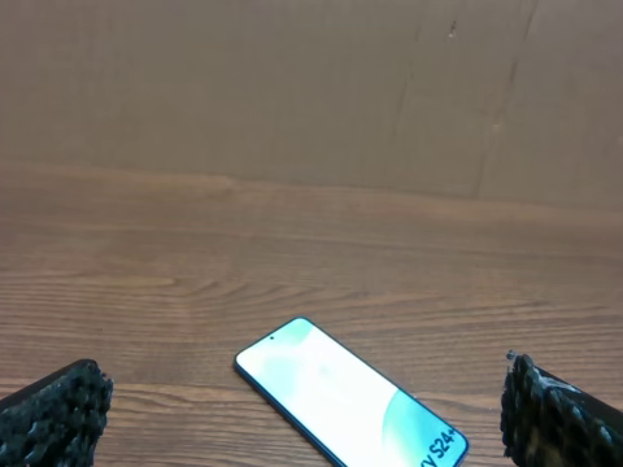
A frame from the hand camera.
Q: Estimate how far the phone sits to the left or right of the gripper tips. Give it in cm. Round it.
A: Right: 4 centimeters
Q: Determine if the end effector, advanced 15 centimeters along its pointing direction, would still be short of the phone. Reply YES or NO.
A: NO
